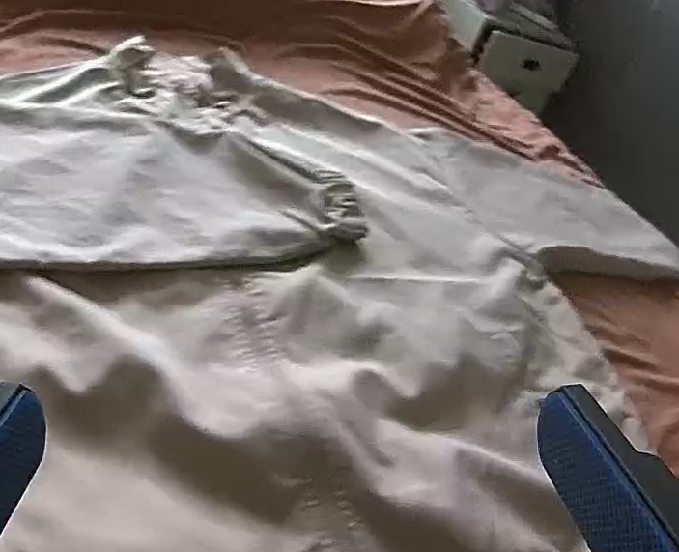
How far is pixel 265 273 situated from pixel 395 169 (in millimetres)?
274

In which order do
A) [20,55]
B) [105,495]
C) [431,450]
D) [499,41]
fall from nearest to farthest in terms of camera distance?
1. [105,495]
2. [431,450]
3. [20,55]
4. [499,41]

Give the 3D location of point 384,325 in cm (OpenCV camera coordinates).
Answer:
(3.8, 4.1, 49.0)

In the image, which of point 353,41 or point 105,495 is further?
point 353,41

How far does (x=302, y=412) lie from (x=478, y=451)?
141mm

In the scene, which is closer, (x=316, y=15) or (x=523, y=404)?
(x=523, y=404)

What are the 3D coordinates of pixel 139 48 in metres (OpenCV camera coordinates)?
(-0.248, -0.281, 0.672)

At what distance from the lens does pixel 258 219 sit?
538 millimetres

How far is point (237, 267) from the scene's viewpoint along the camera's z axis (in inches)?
19.47

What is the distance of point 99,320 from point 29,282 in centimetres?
6.5

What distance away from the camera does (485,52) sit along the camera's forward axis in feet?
5.183

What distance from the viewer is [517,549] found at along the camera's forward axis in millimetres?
361

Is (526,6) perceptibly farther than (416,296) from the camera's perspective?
Yes

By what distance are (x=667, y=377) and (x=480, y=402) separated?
0.965 ft

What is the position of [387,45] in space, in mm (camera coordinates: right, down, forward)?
(86, -382, 941)

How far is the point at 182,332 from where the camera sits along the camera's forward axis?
426mm

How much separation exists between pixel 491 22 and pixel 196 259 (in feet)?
4.560

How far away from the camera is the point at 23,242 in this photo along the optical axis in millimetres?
422

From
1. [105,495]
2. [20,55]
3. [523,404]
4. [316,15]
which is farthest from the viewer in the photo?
[316,15]

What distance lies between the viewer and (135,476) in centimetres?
32.8

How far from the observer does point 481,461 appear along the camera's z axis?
0.414m

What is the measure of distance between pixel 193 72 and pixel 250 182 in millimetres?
251

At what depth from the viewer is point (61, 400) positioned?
338 mm
